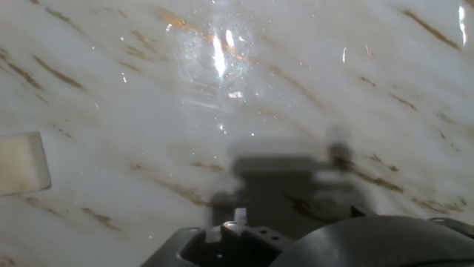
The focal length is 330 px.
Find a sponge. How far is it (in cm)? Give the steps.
Position in the image: (21, 163)
Edge pixels: (18, 134), (26, 192)
Apparent size = sqrt((26 - 18)^2 + (192 - 134)^2) = 59 px
Real size: about 6.8 cm
Depth = focal length * real size / apparent size = 330 * 6.8 / 59 = 38.0 cm
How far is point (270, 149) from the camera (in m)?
0.43
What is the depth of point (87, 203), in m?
0.43
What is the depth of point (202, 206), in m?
0.43
